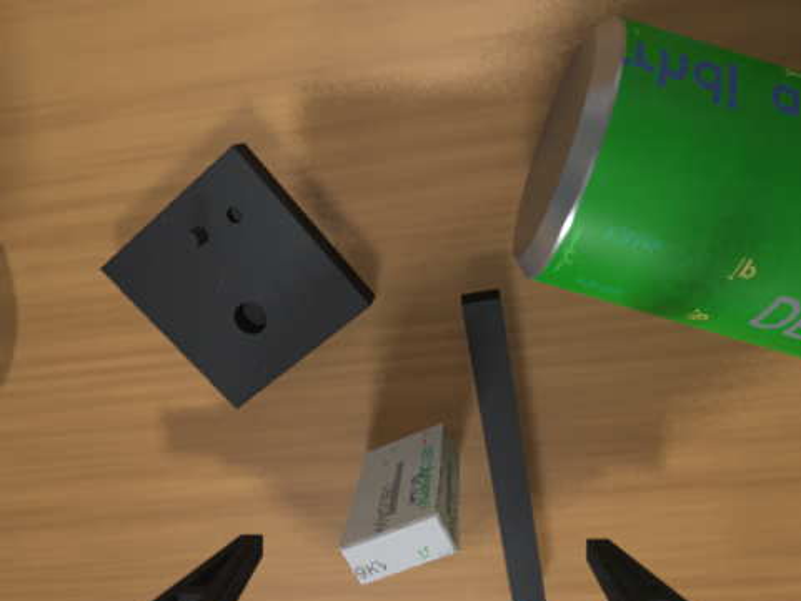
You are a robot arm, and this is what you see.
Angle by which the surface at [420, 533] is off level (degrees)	0
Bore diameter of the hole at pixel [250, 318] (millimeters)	11
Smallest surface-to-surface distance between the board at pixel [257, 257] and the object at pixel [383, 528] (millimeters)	44
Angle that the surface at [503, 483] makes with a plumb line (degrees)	90
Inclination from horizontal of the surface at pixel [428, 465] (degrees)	90
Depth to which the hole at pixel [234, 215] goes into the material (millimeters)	4
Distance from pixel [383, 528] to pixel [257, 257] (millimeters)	91
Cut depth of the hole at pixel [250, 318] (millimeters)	9
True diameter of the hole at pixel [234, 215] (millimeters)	5
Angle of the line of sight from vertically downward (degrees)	18
